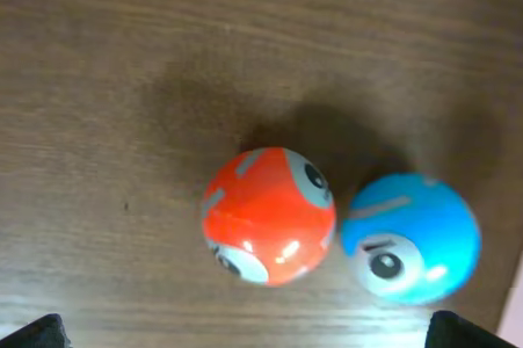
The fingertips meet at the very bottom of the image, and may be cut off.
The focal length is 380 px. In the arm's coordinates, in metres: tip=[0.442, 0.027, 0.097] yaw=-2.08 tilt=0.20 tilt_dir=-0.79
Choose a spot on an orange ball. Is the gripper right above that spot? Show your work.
Orange ball: at (268, 217)
Where the gripper would land: (242, 250)
Offset right in the image ~ 0.010 m
Offset up in the image ~ 0.013 m
Image right, in the arm's axes = (cos(yaw), sin(yaw)) = (cos(-2.08), sin(-2.08)) = (-0.487, -0.873)
Image up, in the arm's axes = (-sin(yaw), cos(yaw)) = (0.873, -0.487)
Move = offset right * image right + offset up * image up = 0.010 * (-0.487, -0.873) + 0.013 * (0.873, -0.487) = (0.006, -0.015) m
New position = tip + move = (0.442, 0.027) + (0.006, -0.015) = (0.448, 0.012) m
Length of the move = sqrt(0.006**2 + (-0.015)**2) = 0.016 m
Lined up (within 0.02 m)? 0.016 < 0.02, so yes
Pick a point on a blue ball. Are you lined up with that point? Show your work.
Blue ball: at (412, 237)
Where the gripper would land: (242, 250)
Offset right in the image ~ 0.067 m
Offset up in the image ~ 0.004 m
Image right, in the arm's axes = (cos(yaw), sin(yaw)) = (cos(-2.08), sin(-2.08)) = (-0.487, -0.873)
Image up, in the arm's axes = (-sin(yaw), cos(yaw)) = (0.873, -0.487)
Move = offset right * image right + offset up * image up = 0.067 * (-0.487, -0.873) + 0.004 * (0.873, -0.487) = (-0.029, -0.060) m
New position = tip + move = (0.442, 0.027) + (-0.029, -0.060) = (0.413, -0.033) m
Length of the move = sqrt((-0.029)**2 + (-0.060)**2) = 0.067 m
Lined up (within 0.02 m)? 0.067 >= 0.02, so no
